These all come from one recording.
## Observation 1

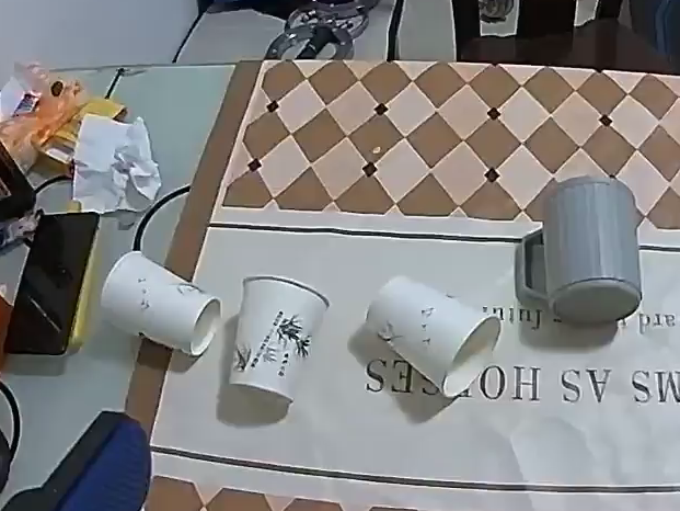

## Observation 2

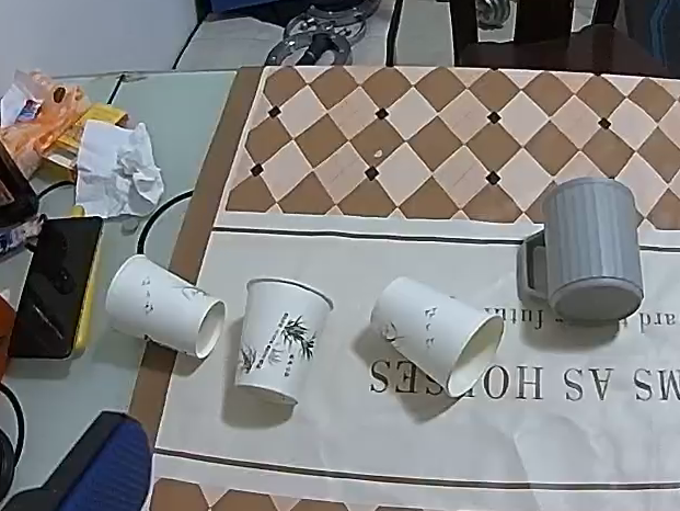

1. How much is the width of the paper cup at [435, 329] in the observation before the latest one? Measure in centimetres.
5.9 centimetres
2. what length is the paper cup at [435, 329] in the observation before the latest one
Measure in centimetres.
10.4 centimetres
